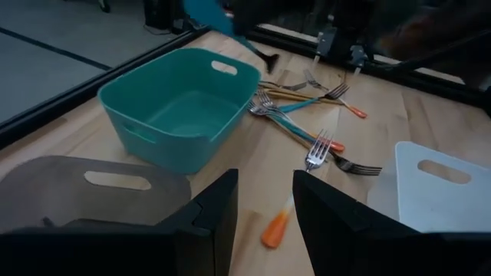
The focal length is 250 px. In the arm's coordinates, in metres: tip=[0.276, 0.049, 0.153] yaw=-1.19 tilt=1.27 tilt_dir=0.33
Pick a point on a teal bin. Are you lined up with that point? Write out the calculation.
Teal bin: pixel (180, 108)
Going straight down, the gripper lands: below the picture
Gap right in the picture ≈ -0.097 m
Gap up in the picture ≈ 0.280 m
Picture right, in the arm's axes = (cos(yaw), sin(yaw)) = (cos(-1.19), sin(-1.19)) = (0.372, -0.928)
Picture up, in the arm's axes = (-sin(yaw), cos(yaw)) = (0.928, 0.372)
Move = gap right × picture right + gap up × picture up = -0.097 × (0.372, -0.928) + 0.280 × (0.928, 0.372) = (0.224, 0.194) m
New position = tip + move = (0.276, 0.049) + (0.224, 0.194) = (0.500, 0.243) m
Length of the move = √(0.224² + 0.194²) = 0.296 m
Lined up (within 0.02 m)? 0.296 ≥ 0.02, so no
